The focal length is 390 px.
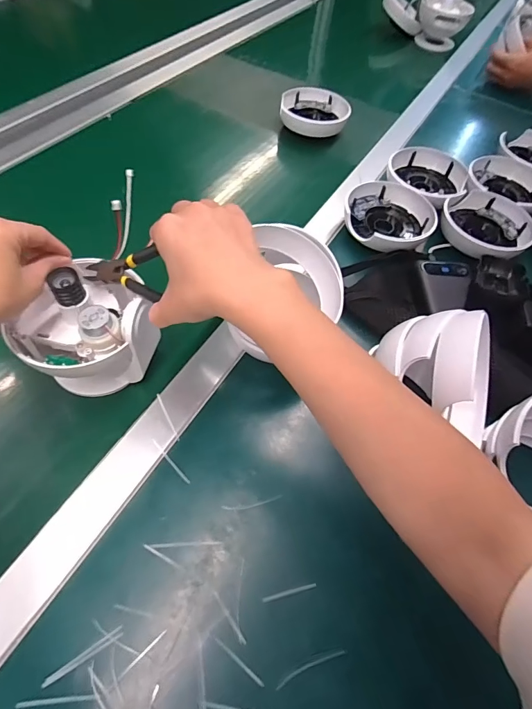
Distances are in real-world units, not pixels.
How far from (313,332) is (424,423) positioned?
80 millimetres

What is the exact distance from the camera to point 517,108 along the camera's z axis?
0.801 meters

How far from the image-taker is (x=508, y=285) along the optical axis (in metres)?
0.467

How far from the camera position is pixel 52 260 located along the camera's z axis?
314 mm

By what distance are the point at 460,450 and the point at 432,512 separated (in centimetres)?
3.7

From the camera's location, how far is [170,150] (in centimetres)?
68.6

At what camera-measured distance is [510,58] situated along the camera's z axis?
764mm

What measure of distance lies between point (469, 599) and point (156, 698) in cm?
20.9

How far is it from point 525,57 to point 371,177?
474 mm

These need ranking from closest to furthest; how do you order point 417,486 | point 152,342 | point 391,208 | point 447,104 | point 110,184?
point 417,486 < point 152,342 < point 391,208 < point 110,184 < point 447,104

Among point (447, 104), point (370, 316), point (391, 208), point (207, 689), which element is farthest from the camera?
point (447, 104)

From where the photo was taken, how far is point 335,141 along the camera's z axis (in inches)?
25.70

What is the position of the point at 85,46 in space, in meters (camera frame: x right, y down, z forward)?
(-0.653, -1.121, 1.377)

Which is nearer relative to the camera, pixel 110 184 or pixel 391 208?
pixel 391 208

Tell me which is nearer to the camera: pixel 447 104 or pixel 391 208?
pixel 391 208

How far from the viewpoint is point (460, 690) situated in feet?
0.907

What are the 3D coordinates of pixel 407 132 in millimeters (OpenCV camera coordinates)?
(249, -391, 678)

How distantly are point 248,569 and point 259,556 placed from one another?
0.012 meters

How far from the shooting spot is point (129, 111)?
0.661 metres

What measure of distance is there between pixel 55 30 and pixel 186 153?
111.2 cm

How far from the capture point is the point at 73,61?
138.5 centimetres

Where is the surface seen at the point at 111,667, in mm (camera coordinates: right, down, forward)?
(-103, 208, 270)

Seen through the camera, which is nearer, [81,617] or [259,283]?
[259,283]
